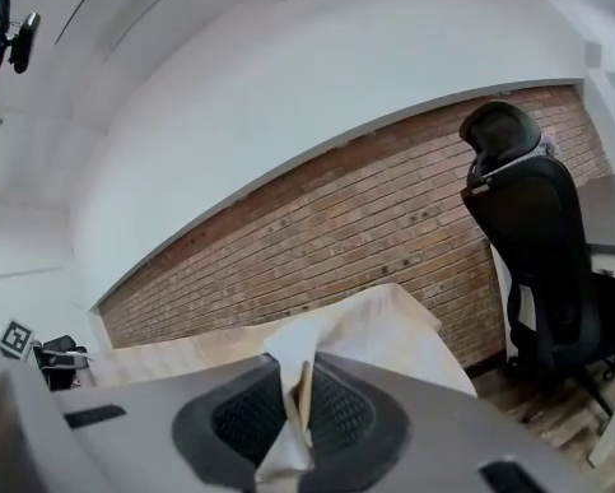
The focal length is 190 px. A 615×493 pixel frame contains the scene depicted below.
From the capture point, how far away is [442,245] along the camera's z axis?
2.682ft

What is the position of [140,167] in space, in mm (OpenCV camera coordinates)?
(-1188, -596, 1062)

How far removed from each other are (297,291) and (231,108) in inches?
41.31

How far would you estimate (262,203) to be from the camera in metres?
1.009

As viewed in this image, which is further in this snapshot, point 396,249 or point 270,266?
point 270,266

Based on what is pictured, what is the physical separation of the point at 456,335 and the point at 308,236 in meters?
0.947

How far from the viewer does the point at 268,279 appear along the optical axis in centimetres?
102.8

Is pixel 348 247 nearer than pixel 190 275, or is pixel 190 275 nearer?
pixel 348 247

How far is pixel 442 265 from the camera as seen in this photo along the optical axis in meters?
0.821

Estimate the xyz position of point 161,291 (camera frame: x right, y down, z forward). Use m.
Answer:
(-1.165, 0.341, 1.262)

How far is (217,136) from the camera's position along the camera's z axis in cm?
90.2

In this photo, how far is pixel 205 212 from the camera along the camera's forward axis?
37.89 inches

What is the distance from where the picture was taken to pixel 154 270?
126.3cm

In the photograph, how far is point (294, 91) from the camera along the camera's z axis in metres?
0.798

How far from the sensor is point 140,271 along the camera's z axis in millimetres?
1315

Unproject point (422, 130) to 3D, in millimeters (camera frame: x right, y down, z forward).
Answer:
(565, -575, 806)

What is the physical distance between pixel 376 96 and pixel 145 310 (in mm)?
2241

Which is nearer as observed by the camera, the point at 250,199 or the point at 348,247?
the point at 348,247

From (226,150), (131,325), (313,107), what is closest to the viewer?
(313,107)

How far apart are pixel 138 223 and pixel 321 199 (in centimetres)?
129.1

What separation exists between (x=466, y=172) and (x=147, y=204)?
1.884m

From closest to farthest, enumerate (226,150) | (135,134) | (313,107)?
(313,107) < (226,150) < (135,134)

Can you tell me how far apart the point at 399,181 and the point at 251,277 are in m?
0.916
